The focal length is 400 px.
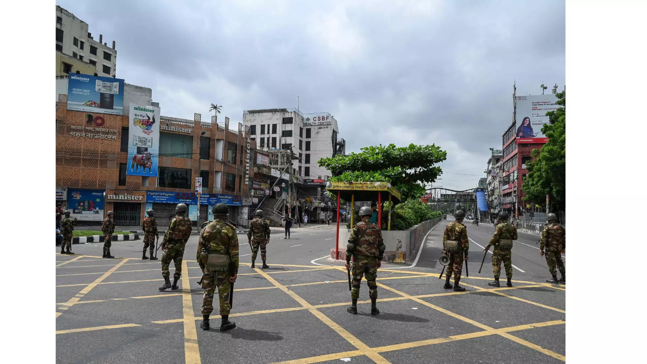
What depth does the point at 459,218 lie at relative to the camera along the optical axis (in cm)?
859

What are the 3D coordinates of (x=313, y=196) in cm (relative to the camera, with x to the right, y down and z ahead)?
(-161, 225, 6250)

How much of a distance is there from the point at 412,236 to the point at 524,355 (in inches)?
484

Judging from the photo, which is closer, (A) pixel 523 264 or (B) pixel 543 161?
(A) pixel 523 264

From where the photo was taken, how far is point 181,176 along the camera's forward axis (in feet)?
115

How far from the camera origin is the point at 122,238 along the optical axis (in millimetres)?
22359

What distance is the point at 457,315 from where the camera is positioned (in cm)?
623

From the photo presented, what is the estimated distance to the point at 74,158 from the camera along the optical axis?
3156cm

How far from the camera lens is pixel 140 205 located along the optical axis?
3334cm

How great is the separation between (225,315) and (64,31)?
5552cm

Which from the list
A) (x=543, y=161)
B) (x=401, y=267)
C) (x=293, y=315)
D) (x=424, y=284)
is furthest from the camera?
(x=543, y=161)

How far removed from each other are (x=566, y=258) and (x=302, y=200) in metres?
41.4

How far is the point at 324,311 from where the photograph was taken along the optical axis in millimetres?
6391

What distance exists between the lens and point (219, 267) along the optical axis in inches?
212

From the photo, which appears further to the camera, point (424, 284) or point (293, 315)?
point (424, 284)

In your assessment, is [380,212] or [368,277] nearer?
[368,277]

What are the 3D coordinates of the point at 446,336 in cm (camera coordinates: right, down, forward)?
(160, 200, 517)

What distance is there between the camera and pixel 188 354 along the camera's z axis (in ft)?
14.2

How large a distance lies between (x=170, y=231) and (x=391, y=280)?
5130 mm

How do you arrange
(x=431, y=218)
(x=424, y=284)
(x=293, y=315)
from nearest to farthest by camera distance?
(x=293, y=315), (x=424, y=284), (x=431, y=218)

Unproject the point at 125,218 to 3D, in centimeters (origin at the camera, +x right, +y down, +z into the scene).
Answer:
(-1634, 305, 3294)

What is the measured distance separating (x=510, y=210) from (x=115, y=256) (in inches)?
2833

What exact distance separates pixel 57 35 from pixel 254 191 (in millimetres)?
30354
